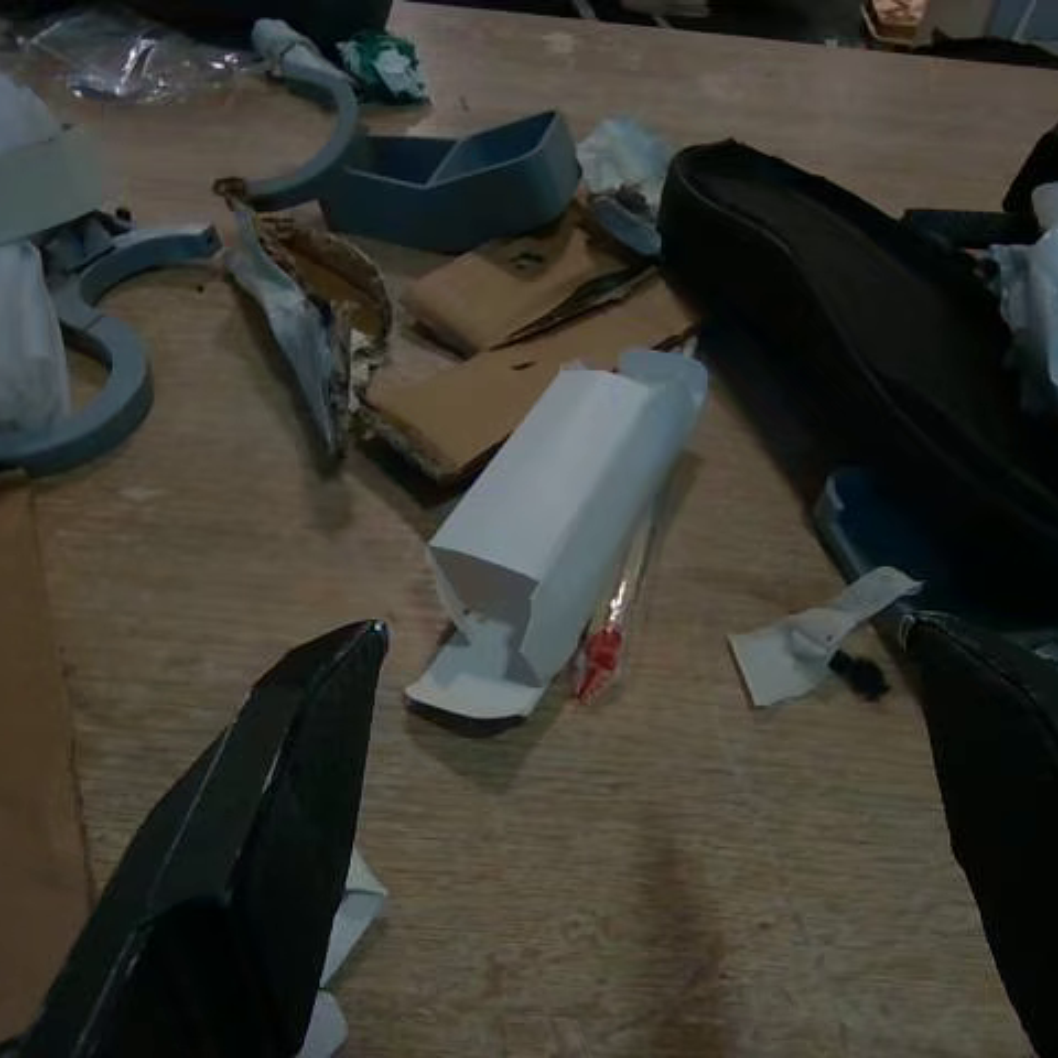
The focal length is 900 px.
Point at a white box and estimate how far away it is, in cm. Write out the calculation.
Position in the image: (554, 519)
Endpoints: (473, 487), (614, 563)
Apparent size = sqrt((614 - 473)^2 + (563 - 487)^2) = 160 px
Real size: about 3.9 cm
Depth = focal length * real size / apparent size = 900 * 3.9 / 160 = 21.9 cm
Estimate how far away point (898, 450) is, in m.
0.230
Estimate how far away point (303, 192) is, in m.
0.316
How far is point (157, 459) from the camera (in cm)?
25.1
